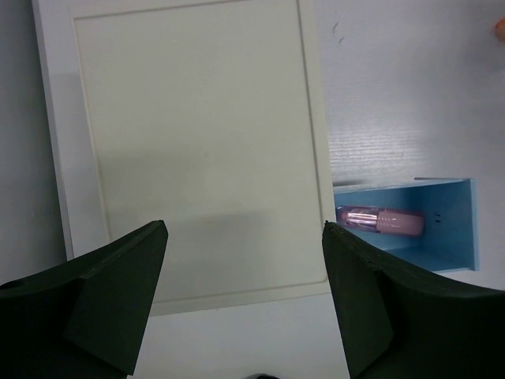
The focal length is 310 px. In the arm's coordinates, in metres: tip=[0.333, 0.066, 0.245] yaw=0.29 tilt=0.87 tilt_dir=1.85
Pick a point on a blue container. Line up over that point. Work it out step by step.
Blue container: at (446, 248)
Where the gripper would land: (245, 214)
Gap right in the picture ≈ 0.175 m
Gap up in the picture ≈ -0.036 m
Picture right, in the arm's axes = (cos(yaw), sin(yaw)) = (cos(0.29), sin(0.29)) = (0.958, 0.286)
Picture up, in the arm's axes = (-sin(yaw), cos(yaw)) = (-0.286, 0.958)
Move = gap right · picture right + gap up · picture up = 0.175 · (0.958, 0.286) + (-0.036) · (-0.286, 0.958) = (0.178, 0.016) m
Target = tip + move = (0.333, 0.066) + (0.178, 0.016) = (0.511, 0.082) m
Distance to move = √(0.178² + 0.016²) = 0.179 m
Lined up before moving (within 0.02 m)? 0.179 ≥ 0.02, so no
